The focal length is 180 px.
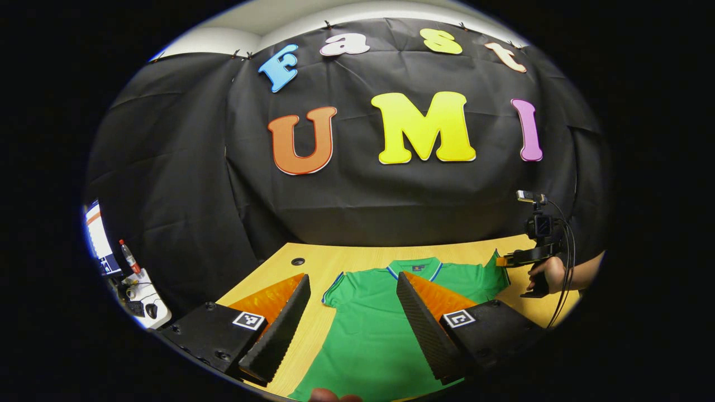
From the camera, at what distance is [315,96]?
0.590 m

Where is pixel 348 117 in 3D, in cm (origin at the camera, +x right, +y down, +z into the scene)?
(-2.8, -35.5, 58.1)

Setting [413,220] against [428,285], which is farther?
[413,220]

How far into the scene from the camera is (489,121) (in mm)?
443

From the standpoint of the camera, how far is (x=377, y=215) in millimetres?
642

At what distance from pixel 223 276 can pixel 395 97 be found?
45.00 inches

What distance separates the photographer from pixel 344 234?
69.9 cm

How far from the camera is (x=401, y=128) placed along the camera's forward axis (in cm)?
54.1

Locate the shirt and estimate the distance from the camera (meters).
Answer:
[368,335], 0.272 meters

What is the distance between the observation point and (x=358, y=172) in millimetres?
619

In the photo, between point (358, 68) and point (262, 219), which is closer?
point (358, 68)

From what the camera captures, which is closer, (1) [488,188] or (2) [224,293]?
(1) [488,188]

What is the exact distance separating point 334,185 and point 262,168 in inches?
13.48

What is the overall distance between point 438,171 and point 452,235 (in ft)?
0.934

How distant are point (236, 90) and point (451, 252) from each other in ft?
4.281

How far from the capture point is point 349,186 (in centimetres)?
64.3

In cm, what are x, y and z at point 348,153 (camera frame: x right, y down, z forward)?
(-2.7, -20.4, 61.3)

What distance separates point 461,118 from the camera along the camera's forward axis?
0.470 metres
